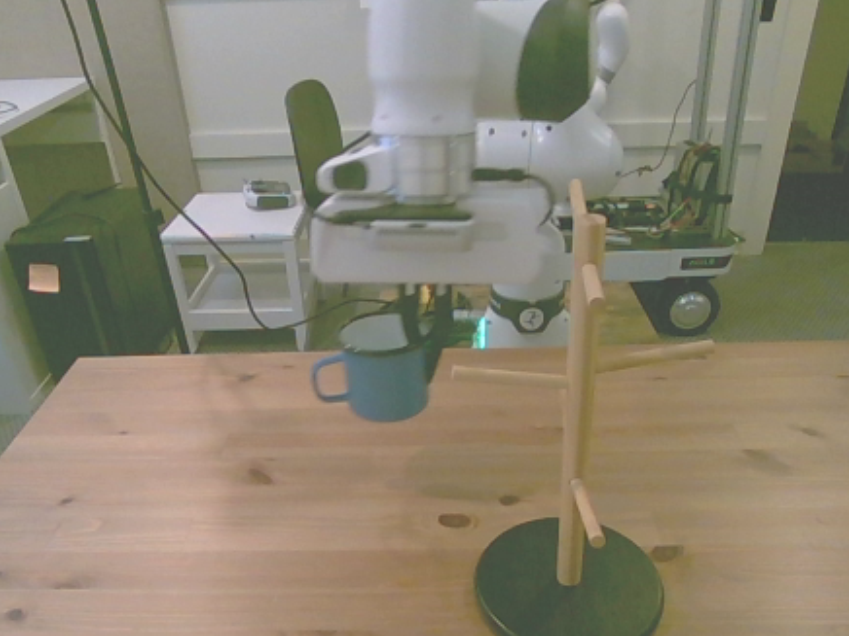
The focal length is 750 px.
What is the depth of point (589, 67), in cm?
62.1
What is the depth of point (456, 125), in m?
0.59
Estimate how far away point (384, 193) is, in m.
0.61
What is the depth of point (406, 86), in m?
0.57
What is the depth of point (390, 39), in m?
0.56
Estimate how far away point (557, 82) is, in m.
0.61
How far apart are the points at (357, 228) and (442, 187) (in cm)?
8.8
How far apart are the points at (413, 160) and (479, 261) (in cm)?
10.6
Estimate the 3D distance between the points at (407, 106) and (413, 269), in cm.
13.7
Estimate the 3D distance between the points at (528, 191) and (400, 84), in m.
0.14
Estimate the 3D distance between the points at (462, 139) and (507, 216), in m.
0.07
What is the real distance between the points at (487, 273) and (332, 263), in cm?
13.7
